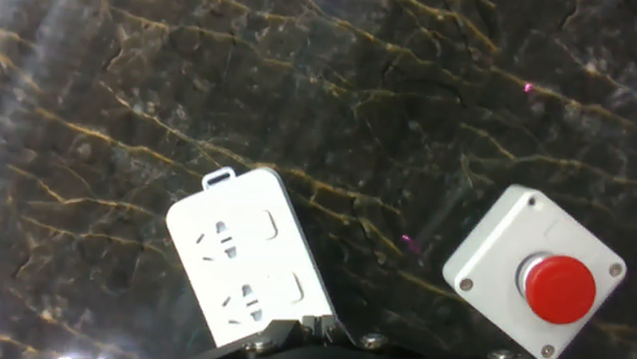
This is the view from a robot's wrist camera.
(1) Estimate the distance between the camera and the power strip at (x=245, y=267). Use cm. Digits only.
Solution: 35.9
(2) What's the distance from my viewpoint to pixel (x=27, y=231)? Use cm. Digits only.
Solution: 38.6
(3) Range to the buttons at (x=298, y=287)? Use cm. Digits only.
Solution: 36.0
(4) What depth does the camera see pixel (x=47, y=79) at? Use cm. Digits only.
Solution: 38.0
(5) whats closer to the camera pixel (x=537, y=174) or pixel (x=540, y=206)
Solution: pixel (x=540, y=206)
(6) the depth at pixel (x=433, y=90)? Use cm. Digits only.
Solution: 38.0
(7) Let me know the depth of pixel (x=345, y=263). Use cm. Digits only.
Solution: 38.8
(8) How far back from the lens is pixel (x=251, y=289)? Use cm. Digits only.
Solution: 36.0
